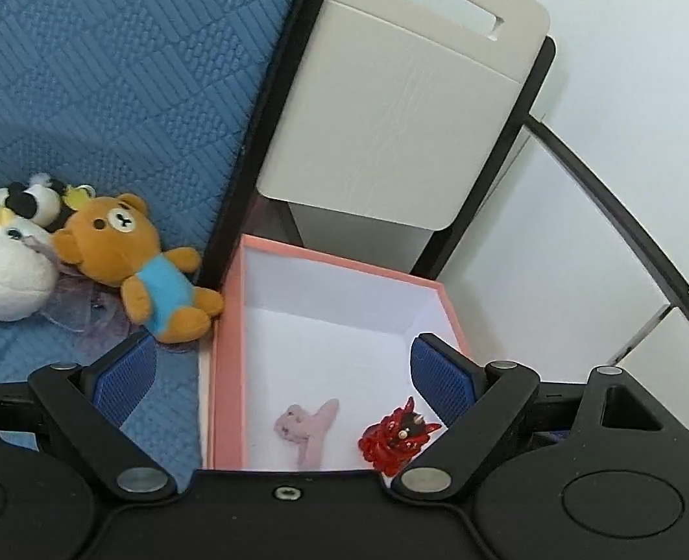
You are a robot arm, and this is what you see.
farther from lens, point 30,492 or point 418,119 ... point 418,119
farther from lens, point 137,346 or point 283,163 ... point 283,163
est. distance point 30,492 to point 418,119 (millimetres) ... 565
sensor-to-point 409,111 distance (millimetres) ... 514
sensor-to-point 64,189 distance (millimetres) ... 456
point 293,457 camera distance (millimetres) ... 486
